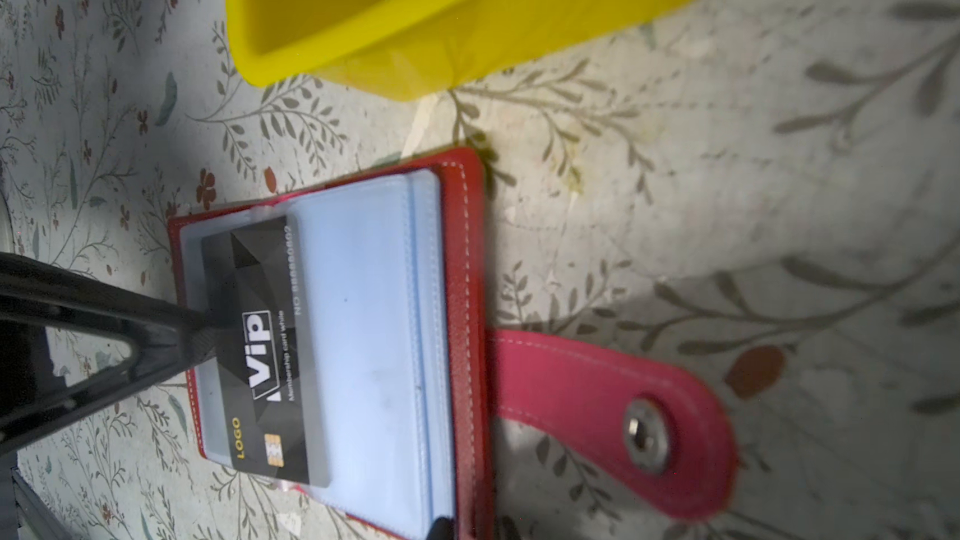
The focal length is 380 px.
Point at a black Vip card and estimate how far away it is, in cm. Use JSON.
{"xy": [252, 278], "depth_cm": 13.1}
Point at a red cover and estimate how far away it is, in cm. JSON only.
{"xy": [457, 166], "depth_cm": 9.1}
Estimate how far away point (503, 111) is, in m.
0.091
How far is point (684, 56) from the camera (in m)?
0.072
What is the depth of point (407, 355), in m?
0.099
